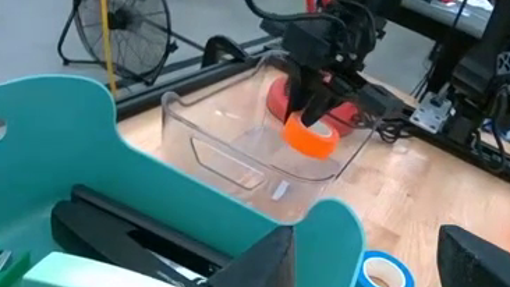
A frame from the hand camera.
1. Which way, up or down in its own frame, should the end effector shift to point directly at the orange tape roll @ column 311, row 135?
Down
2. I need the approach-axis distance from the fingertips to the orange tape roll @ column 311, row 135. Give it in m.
Around 0.382 m
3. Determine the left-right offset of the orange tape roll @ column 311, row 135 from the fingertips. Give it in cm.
2.4 cm left
